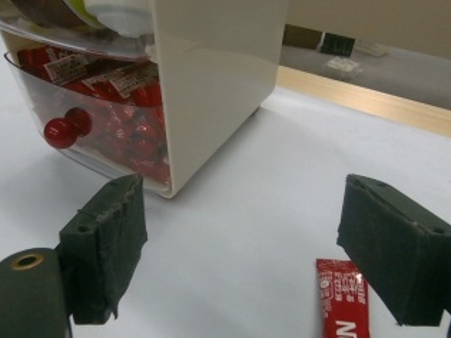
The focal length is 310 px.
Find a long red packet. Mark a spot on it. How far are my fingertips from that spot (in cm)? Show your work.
Where the fingertips would meet: at (238, 190), depth ≈ 11.2 cm
Long red packet: at (342, 282), depth ≈ 15.9 cm
Ahead = object depth - fingertip depth = 15.9 - 11.2 = 4.7 cm
Right of the fingertips ≈ 5.7 cm
Down from the fingertips ≈ 5.0 cm
Straight-line distance = sqrt(ahead^2 + right^2 + down^2) = sqrt(4.7^2 + 5.7^2 + 5.0^2) = 8.9 cm
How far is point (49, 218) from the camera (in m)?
0.200
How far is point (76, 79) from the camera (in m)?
0.202
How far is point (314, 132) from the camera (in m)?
0.274
